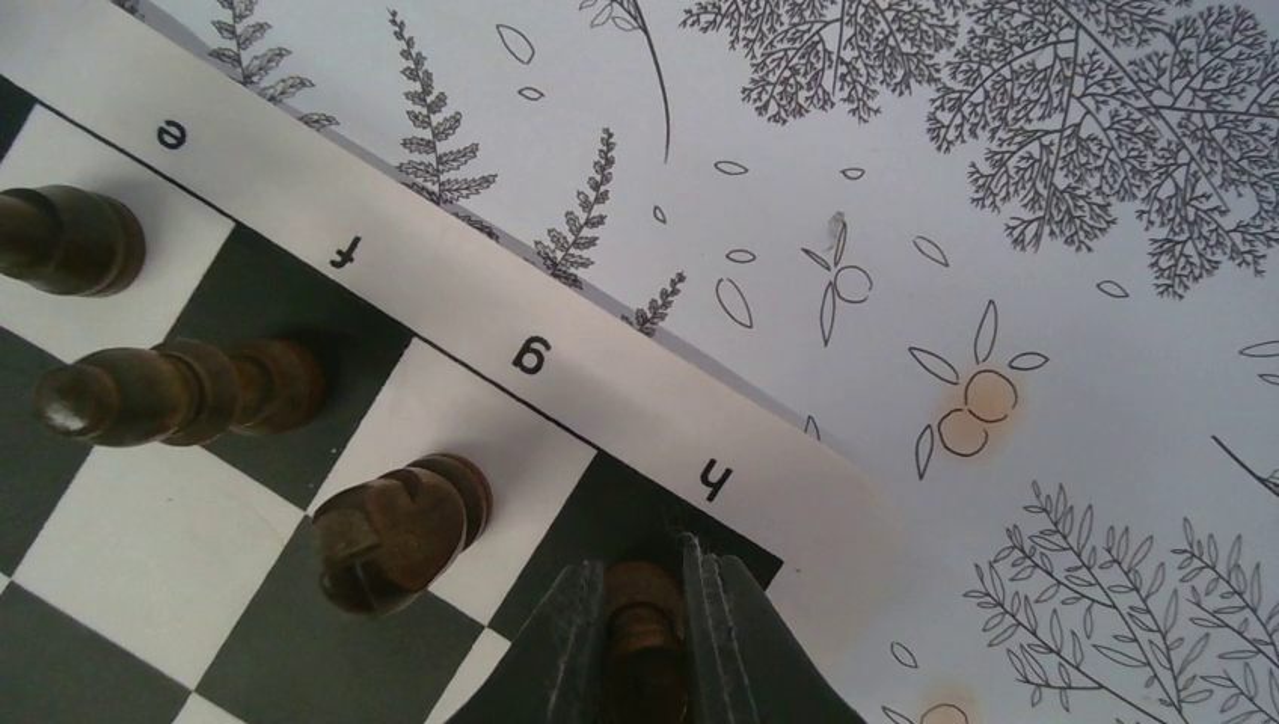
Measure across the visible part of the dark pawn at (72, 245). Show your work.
True size ~ 1.7 cm
Endpoints: (72, 187), (72, 294)
Apparent size = 294 - 187 = 107 px
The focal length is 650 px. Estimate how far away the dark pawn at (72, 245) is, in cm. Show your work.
Distance = focal length * true size / apparent size = 650 * 1.7 / 107 = 10.3 cm
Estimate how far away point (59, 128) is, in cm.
11.1
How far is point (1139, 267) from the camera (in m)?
0.113
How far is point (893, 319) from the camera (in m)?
0.113
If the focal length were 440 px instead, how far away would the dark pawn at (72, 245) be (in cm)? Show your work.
Distance = focal length * true size / apparent size = 440 * 1.7 / 107 = 7.0 cm
